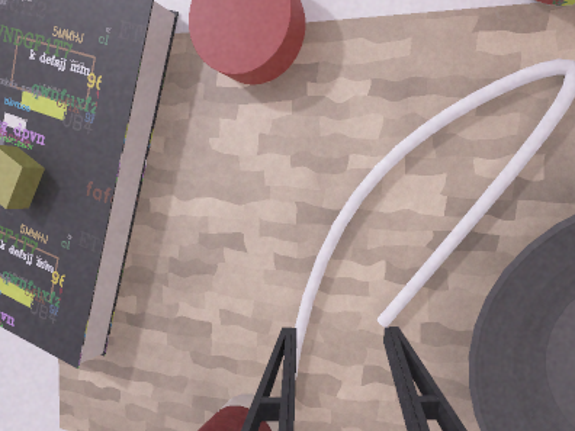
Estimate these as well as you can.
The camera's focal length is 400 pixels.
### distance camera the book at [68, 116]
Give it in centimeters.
26.4 cm

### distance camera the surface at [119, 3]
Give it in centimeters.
24.5 cm

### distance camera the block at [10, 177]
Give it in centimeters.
26.5 cm

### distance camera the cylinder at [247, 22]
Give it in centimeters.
21.7 cm

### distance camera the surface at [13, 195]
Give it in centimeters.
26.7 cm

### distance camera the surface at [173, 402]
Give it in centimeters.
27.7 cm

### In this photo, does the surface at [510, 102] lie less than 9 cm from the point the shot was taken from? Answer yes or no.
no

